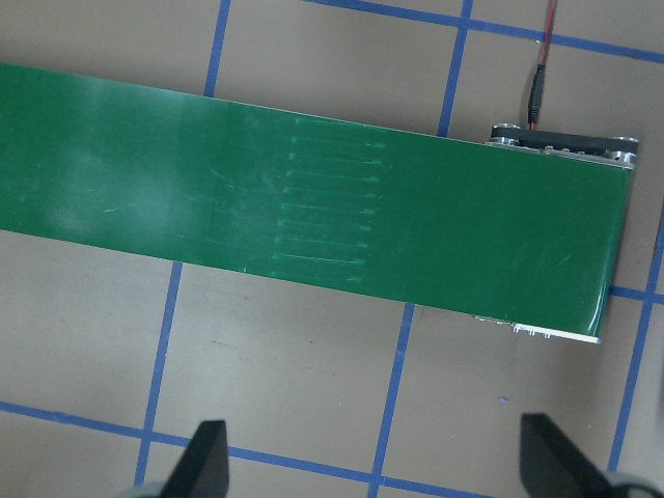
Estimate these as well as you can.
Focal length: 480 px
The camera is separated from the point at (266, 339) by 0.499m.
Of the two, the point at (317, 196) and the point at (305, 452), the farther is the point at (305, 452).
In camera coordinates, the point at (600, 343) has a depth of 0.493m.
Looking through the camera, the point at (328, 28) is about 0.486m away.
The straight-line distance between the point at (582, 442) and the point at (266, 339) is 0.346m.
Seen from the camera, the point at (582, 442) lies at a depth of 0.498m.
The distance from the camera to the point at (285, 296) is 0.497m.
